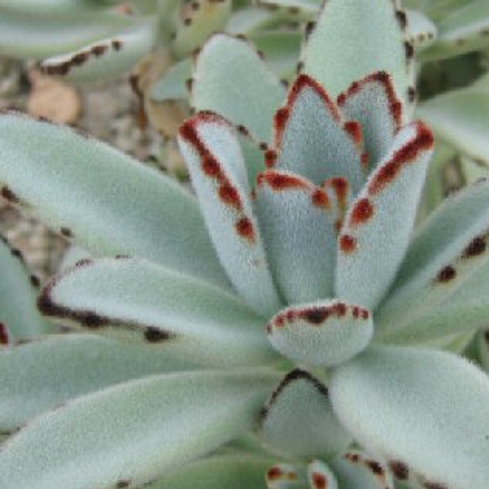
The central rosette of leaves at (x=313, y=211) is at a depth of 264 mm.
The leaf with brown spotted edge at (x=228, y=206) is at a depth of 256 mm.
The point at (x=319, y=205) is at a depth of 264 mm.
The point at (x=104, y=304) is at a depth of 251 mm.
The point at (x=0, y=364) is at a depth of 289 mm.
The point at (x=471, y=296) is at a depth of 275 mm.
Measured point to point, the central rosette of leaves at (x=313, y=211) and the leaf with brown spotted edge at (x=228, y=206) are 16 mm apart.
